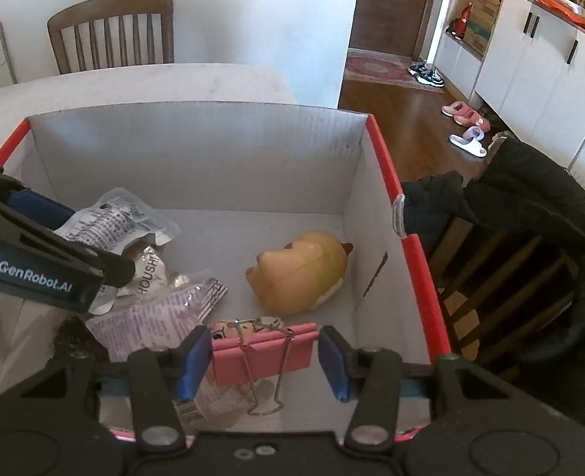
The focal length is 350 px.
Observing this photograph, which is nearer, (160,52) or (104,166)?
(104,166)

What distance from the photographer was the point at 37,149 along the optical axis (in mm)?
241

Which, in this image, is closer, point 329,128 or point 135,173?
point 329,128

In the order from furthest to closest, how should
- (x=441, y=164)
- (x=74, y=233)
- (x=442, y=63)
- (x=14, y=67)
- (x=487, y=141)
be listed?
(x=442, y=63) → (x=487, y=141) → (x=441, y=164) → (x=14, y=67) → (x=74, y=233)

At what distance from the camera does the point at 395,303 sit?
0.182 meters

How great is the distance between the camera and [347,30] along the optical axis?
3.580 ft

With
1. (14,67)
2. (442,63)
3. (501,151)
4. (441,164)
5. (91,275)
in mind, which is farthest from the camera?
(442,63)

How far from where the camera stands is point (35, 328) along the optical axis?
0.708 feet

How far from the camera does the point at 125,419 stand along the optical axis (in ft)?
0.603

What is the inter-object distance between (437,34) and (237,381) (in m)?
3.038

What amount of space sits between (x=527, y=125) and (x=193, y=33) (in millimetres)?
1769

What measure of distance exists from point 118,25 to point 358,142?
1.139 metres

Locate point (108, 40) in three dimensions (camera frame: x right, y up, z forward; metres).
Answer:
(-0.624, 0.696, 0.978)

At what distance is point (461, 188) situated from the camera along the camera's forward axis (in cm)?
54.4

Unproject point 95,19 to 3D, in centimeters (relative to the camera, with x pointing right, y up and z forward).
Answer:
(-63.7, 73.7, 88.3)

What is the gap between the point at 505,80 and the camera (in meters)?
1.749

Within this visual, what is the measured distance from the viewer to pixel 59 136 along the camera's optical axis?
0.237 meters

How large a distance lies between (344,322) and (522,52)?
215.6cm

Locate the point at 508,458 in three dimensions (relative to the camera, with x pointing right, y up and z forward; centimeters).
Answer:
(3.8, -3.7, 4.4)

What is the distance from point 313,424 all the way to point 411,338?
0.311ft

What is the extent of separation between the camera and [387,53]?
2.681 meters

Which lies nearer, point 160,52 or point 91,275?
point 91,275

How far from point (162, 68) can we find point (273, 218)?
384mm
